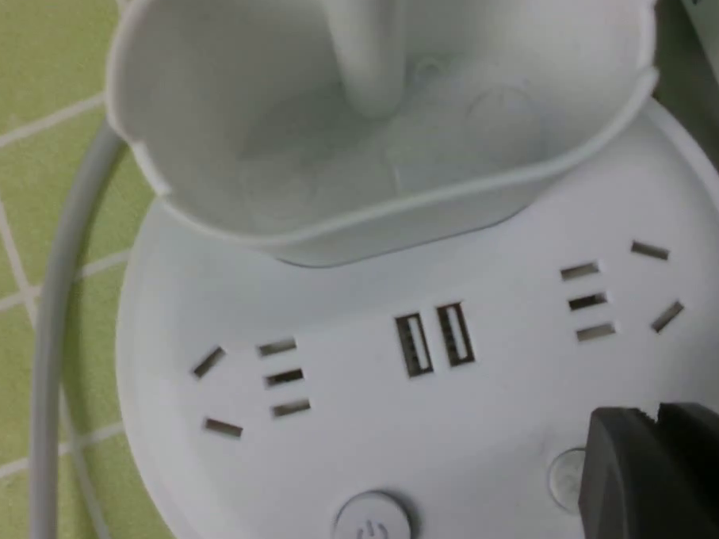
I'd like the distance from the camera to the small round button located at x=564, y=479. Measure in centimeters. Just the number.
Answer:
14.4
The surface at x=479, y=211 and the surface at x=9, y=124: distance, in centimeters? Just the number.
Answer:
13.0
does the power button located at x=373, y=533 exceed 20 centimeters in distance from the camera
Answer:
no
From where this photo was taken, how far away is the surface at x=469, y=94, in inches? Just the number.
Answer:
6.0
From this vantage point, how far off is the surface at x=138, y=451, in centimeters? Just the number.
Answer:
15.2
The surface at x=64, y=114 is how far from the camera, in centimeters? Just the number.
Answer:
18.6
